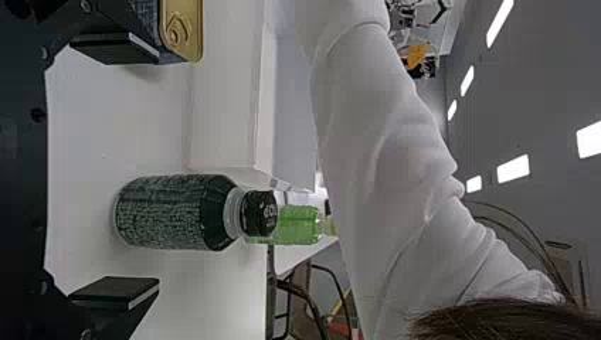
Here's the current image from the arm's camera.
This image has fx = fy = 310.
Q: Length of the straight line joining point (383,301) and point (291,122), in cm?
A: 40.5 cm
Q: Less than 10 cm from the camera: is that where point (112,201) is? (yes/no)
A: no
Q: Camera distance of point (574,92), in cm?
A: 278.2 cm
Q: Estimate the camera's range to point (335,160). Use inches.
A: 9.9 in
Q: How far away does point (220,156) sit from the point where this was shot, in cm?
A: 32.1 cm
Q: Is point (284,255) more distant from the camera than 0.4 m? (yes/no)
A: yes
